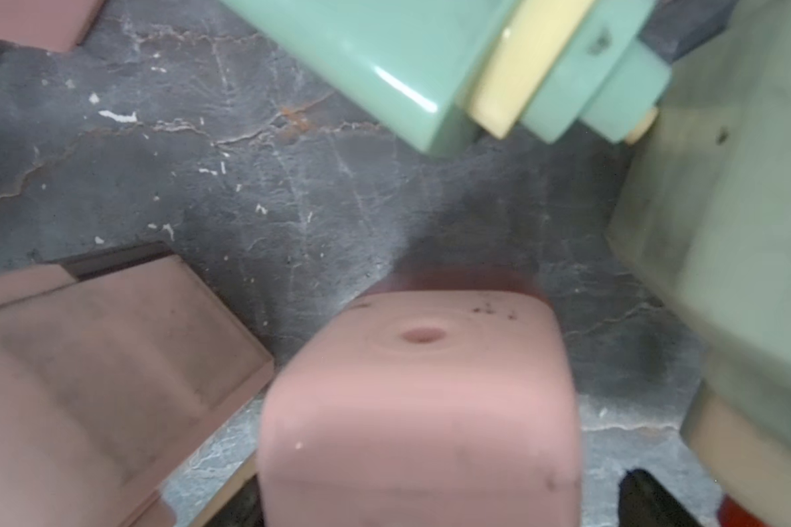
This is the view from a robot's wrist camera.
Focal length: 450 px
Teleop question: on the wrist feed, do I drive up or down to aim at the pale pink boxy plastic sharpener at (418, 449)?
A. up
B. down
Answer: A
